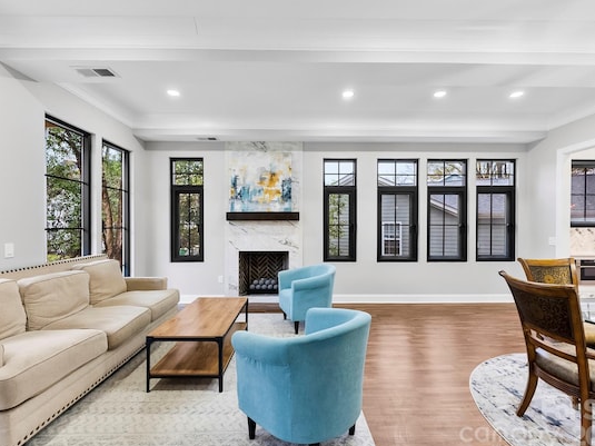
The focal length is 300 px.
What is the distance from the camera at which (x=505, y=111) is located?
4.42m

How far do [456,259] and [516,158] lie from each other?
2031mm

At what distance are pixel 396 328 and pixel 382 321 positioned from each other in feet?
0.92

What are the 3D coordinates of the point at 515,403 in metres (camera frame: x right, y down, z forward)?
(1.65, 1.36, 2.24)

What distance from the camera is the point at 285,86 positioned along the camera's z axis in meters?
3.49

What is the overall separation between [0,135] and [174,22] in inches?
70.8

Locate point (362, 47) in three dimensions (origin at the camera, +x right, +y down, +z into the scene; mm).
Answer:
(556, -1511, 2605)

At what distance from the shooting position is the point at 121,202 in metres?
4.69

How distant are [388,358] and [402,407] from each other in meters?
0.81

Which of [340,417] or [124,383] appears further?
[124,383]

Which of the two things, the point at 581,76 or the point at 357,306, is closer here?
the point at 581,76

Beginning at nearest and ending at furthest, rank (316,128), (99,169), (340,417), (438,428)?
(340,417) → (438,428) → (99,169) → (316,128)

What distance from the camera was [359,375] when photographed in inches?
68.1

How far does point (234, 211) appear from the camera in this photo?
200 inches

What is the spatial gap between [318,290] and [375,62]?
242cm

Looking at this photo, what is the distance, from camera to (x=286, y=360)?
1.53 m

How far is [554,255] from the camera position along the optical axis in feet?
14.7

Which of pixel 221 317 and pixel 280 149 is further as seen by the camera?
pixel 280 149

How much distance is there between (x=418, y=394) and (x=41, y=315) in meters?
3.14

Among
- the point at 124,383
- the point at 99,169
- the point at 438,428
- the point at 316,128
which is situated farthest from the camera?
the point at 316,128

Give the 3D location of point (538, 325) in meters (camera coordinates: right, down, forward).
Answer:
(1.46, 0.62, 1.80)

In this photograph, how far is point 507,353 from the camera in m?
3.13

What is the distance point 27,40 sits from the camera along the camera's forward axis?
2601 millimetres
